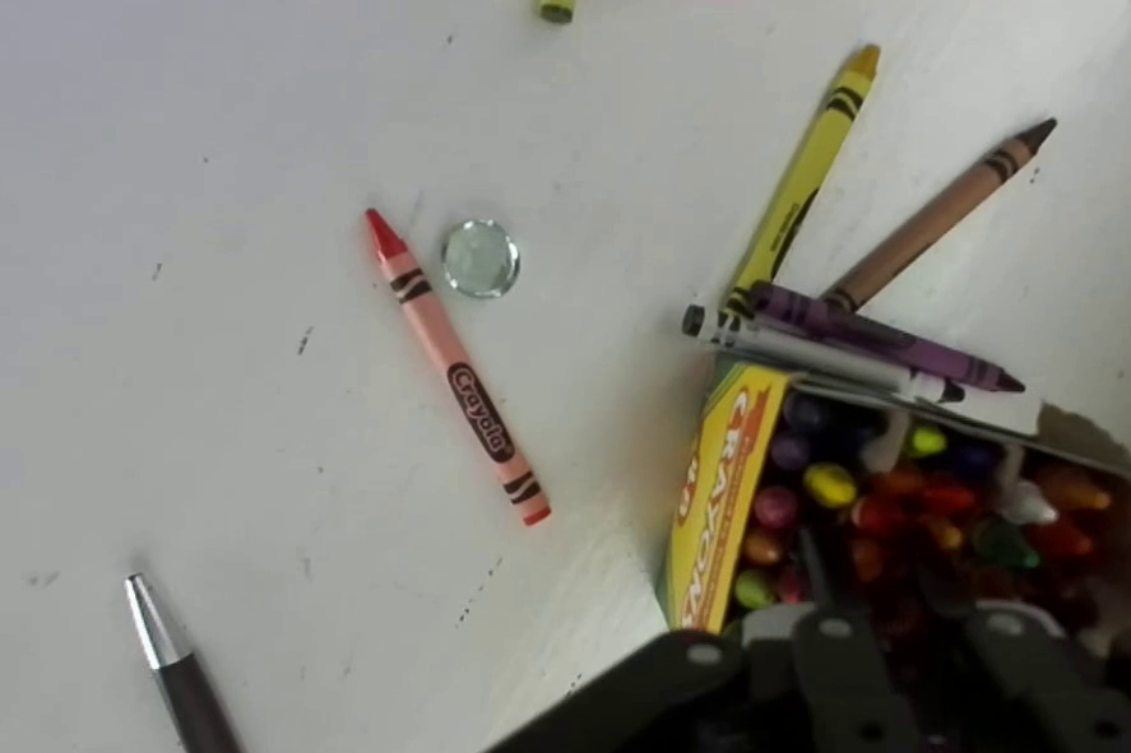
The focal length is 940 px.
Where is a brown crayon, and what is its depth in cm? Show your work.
Pixel: (941, 221)
Edge pixels: (837, 304), (1052, 118)
Span in the image = √((1052 - 837)² + (304 - 118)²) = 284 px
True span ≈ 8.1 cm
Depth = focal length · true span / span in the image = 940 · 8.1 / 284 = 26.8 cm
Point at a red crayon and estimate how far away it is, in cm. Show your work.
Pixel: (455, 371)
Edge pixels: (367, 209), (540, 522)
Span in the image = √((540 - 367)² + (522 - 209)²) = 358 px
True span ≈ 9.2 cm
Depth = focal length · true span / span in the image = 940 · 9.2 / 358 = 24.2 cm
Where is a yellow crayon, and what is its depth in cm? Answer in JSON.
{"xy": [800, 193], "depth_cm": 25.1}
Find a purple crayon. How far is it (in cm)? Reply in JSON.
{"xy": [885, 337], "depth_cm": 25.7}
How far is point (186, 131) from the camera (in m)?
0.228
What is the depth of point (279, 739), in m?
0.261
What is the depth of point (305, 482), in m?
0.248
